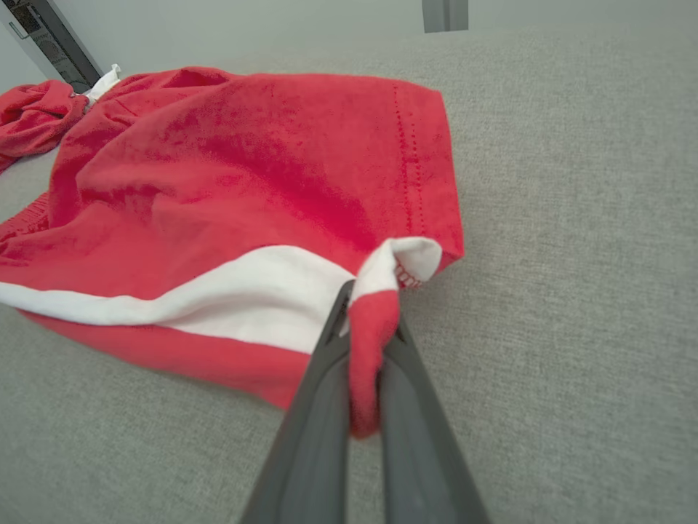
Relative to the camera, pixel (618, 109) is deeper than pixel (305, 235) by 48 mm.
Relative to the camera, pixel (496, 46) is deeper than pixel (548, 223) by 123 mm.
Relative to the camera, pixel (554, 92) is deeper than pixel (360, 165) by 82 mm.
